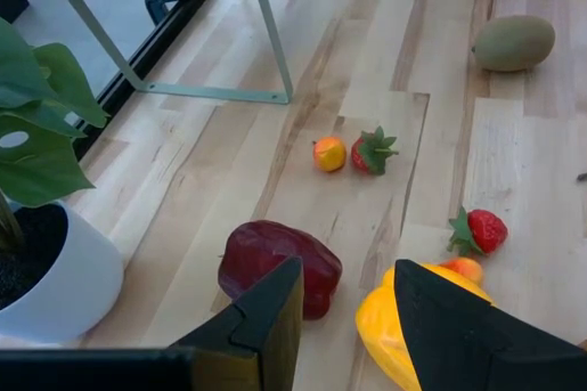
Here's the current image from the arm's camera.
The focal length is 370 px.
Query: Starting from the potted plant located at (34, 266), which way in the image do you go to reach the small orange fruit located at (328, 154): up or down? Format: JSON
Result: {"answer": "up"}
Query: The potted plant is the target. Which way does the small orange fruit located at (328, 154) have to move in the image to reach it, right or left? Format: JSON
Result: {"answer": "left"}
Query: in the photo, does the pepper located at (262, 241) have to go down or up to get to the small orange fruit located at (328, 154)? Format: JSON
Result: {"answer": "up"}
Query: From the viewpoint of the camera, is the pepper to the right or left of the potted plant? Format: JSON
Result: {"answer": "right"}
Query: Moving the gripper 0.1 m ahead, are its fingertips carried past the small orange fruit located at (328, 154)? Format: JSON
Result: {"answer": false}
